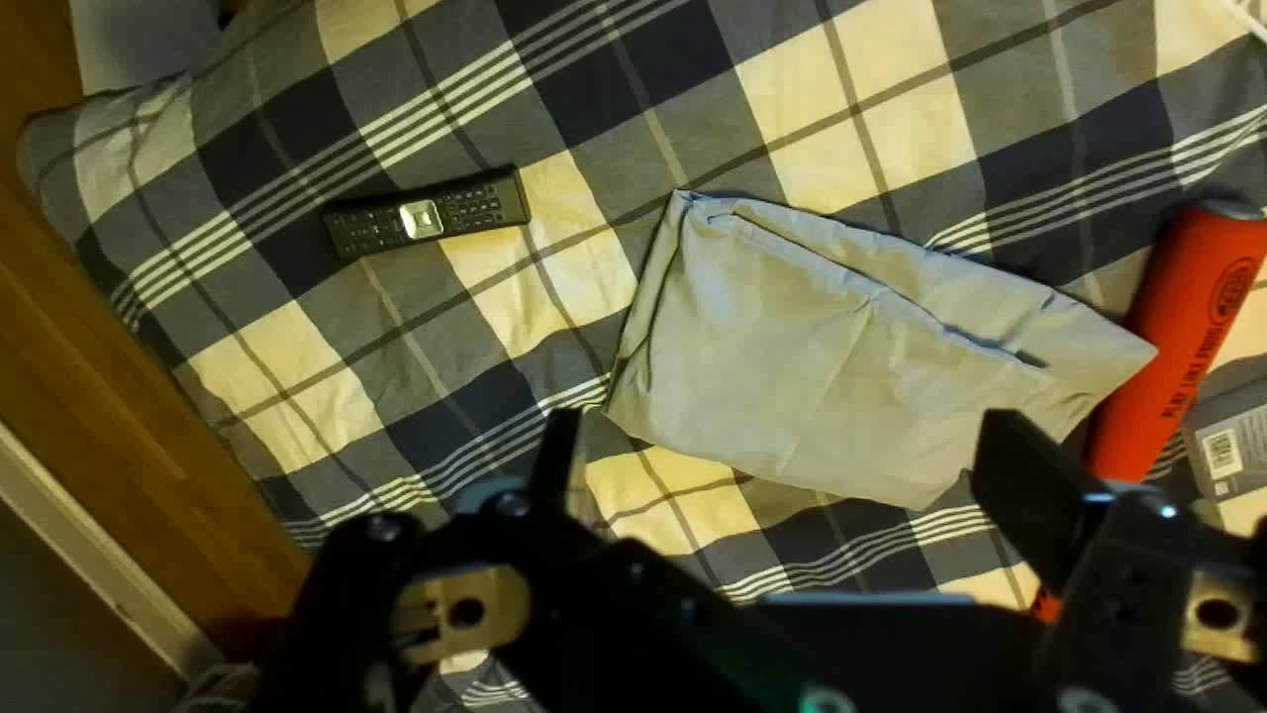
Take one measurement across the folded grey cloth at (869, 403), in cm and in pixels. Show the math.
Real size ≈ 26.1 cm
Edge pixels: (841, 497), (918, 245)
Size in pixels = √((918 − 841)² + (497 − 245)²) = 264 px
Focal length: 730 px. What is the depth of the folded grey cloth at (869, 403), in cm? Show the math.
Distance from the camera = focal length × real size / size in pixels = 730 × 26.1 / 264 = 72.2 cm
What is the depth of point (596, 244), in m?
0.668
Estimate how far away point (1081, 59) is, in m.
0.586
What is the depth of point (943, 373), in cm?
68.1
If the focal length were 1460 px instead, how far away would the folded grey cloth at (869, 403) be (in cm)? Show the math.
Distance from the camera = focal length × real size / size in pixels = 1460 × 26.1 / 264 = 144.3 cm
